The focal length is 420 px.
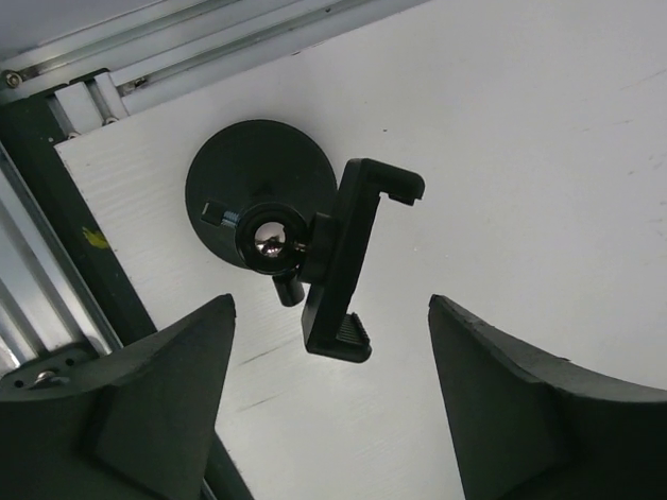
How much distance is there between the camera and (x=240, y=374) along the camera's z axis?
34.8 cm

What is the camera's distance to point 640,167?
1.195 feet

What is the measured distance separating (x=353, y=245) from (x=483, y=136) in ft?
0.773

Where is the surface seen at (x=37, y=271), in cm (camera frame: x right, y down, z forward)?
(-21.8, 1.6, 30.4)

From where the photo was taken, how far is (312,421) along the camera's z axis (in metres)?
0.368

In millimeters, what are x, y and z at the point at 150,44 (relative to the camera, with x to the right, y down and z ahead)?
(-133, -149, 302)

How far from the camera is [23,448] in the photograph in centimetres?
5.5

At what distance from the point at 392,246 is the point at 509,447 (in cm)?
26.3

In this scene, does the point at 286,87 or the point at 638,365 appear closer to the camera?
the point at 286,87

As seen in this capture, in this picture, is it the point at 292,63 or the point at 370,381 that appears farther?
the point at 370,381

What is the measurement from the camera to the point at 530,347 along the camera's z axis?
3.73 inches

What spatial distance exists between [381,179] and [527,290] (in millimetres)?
282

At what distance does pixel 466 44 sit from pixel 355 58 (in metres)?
0.089

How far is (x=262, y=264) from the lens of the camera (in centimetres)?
15.5

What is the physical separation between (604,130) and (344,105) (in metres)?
0.226

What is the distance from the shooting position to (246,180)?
1.018 feet

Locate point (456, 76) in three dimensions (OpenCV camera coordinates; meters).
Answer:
(0.095, -0.134, 0.323)

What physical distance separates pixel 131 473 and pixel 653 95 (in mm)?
449

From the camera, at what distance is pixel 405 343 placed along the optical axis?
365 millimetres

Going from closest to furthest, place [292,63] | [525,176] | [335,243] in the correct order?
[335,243], [292,63], [525,176]

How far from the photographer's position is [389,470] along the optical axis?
0.392m

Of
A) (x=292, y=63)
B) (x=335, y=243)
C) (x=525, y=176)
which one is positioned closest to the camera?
(x=335, y=243)

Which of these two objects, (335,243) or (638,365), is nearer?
(335,243)
